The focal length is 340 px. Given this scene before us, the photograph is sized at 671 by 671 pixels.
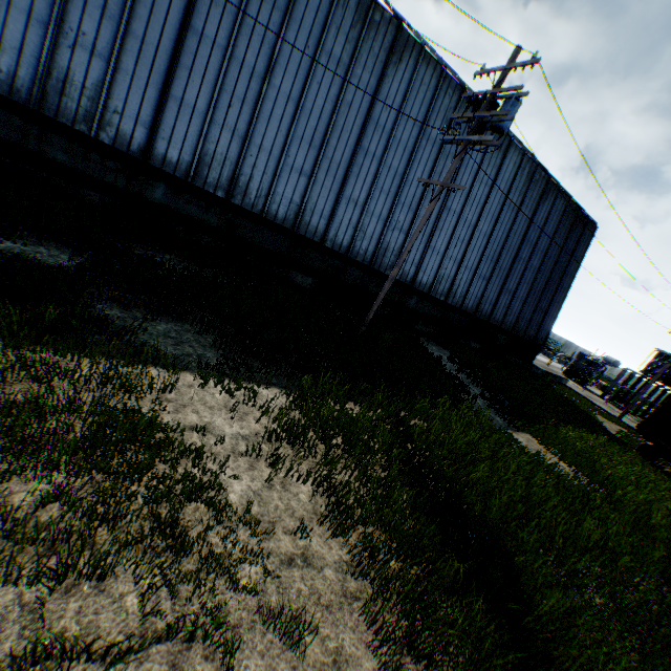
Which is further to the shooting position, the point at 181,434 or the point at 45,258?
the point at 45,258

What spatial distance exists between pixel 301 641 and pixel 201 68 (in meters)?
15.1

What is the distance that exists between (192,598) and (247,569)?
1.92 feet

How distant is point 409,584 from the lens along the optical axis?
375 centimetres

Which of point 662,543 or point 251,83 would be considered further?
point 251,83

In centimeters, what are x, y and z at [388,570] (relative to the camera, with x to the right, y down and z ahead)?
(63, 280, 398)

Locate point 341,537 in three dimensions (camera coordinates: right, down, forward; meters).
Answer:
(0.07, 2.62, 4.35)

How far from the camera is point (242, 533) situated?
12.4ft

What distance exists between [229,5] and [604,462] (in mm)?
20325

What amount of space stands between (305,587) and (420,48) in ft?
63.9

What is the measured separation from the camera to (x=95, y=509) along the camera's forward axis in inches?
122

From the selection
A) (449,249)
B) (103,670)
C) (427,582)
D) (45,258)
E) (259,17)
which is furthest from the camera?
(449,249)

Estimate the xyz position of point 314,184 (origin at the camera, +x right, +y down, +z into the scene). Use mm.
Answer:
(-914, -6442, 14266)

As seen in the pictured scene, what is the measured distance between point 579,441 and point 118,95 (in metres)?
20.4

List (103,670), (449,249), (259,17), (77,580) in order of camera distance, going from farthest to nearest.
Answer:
(449,249) > (259,17) > (77,580) > (103,670)

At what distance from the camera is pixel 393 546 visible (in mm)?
4438

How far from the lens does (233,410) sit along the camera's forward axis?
527 centimetres

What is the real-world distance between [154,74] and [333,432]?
41.7ft

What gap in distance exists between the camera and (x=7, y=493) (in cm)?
307

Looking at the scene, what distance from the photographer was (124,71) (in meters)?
10.5

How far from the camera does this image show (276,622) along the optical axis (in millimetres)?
3160

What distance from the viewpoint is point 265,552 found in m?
3.71

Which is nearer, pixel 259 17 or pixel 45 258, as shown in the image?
pixel 45 258
